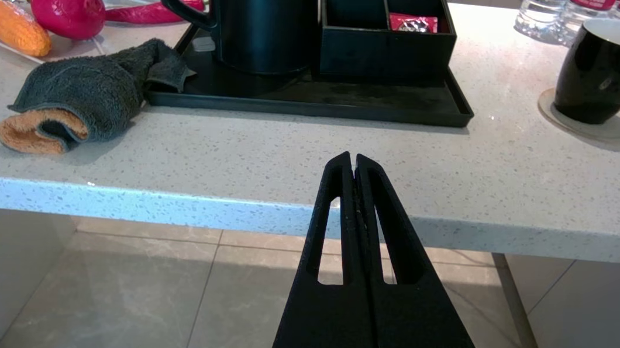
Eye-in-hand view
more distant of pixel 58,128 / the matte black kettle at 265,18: matte black kettle at 265,18
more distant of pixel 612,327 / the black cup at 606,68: pixel 612,327
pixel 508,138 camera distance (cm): 42
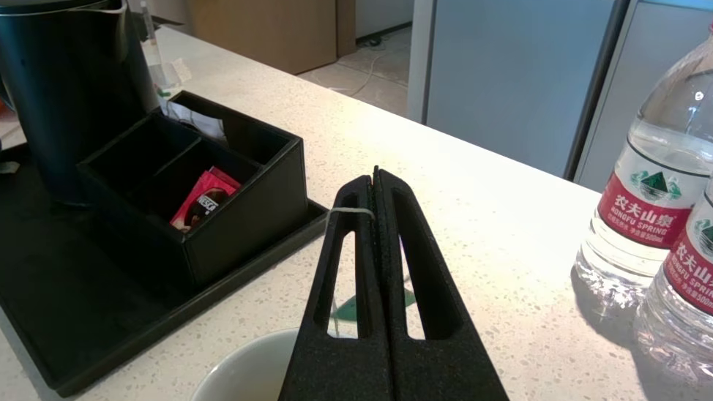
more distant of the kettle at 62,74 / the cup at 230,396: kettle
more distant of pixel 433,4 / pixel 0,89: pixel 433,4
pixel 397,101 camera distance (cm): 255
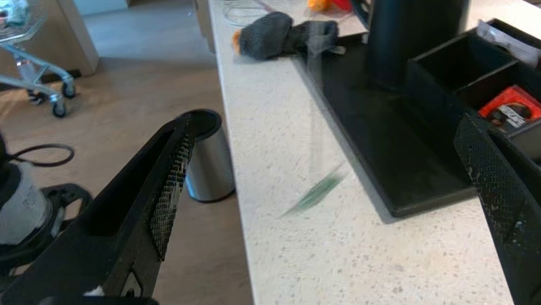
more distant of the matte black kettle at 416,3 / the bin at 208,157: bin
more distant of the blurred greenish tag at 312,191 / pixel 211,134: pixel 211,134
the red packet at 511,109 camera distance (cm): 35
